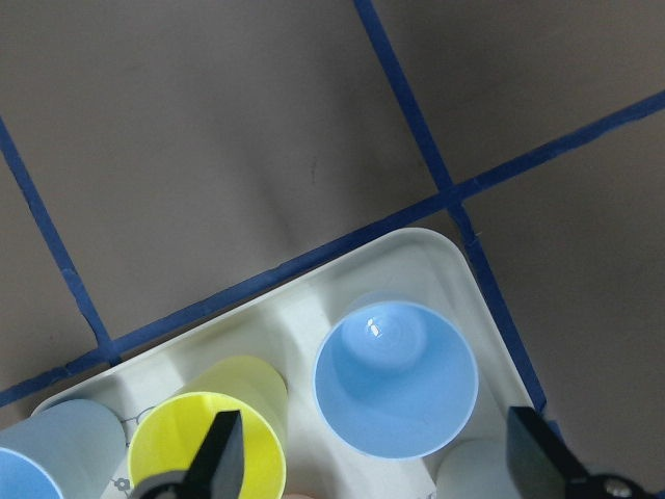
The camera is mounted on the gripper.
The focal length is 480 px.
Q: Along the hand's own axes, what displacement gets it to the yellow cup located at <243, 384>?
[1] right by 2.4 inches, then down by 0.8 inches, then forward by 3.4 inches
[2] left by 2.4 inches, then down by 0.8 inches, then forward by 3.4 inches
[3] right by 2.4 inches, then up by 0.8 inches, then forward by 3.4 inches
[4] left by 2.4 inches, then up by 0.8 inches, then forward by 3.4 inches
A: 2
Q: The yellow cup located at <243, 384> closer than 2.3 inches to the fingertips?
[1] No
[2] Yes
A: 1
